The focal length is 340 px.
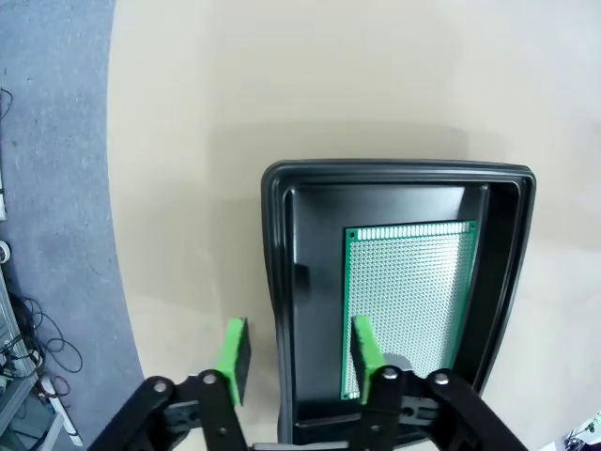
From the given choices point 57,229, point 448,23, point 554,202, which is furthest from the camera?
point 57,229

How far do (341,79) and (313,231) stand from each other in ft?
0.249

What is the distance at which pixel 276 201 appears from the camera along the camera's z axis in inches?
5.15

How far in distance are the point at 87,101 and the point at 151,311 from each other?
3.318 feet

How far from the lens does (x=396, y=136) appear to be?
162 millimetres

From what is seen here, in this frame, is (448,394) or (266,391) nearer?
(448,394)

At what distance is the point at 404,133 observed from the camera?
16.2cm

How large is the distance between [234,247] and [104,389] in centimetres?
147.0

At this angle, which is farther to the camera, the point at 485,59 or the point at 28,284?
the point at 28,284

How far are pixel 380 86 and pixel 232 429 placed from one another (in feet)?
0.510

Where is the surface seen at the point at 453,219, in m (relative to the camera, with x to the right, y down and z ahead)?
(0.085, -0.006, 0.177)

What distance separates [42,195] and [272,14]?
1178mm

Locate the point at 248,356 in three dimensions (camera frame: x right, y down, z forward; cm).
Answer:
(-2.3, 5.5, 13.9)

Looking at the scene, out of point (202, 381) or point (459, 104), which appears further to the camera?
point (459, 104)

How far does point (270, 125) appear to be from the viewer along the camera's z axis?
153mm

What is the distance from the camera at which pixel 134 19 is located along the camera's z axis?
0.127 m

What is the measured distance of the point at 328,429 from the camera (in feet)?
0.665

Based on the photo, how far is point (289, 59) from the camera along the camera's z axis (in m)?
0.144

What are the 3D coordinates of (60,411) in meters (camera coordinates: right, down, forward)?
(-1.175, 0.884, 1.188)

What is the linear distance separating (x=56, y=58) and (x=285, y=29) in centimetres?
112.8

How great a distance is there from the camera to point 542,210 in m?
0.189

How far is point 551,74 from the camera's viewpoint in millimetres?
162

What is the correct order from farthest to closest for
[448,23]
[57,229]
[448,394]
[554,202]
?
[57,229], [554,202], [448,23], [448,394]
